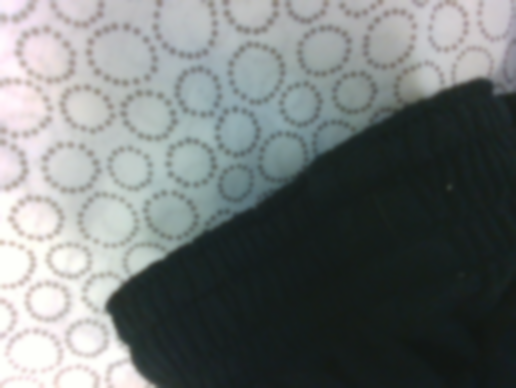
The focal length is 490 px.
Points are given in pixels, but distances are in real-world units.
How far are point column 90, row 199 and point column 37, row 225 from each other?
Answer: around 1.7 centimetres
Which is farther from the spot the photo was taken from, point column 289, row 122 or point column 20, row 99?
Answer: point column 289, row 122
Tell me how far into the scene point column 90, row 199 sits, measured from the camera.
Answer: around 14.6 centimetres
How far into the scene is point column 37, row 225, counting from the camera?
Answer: around 14.5 centimetres
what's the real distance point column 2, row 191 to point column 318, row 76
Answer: around 9.8 centimetres
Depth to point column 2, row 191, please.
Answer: around 13.9 centimetres
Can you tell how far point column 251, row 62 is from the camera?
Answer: around 14.4 centimetres
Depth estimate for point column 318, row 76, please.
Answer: around 15.1 centimetres
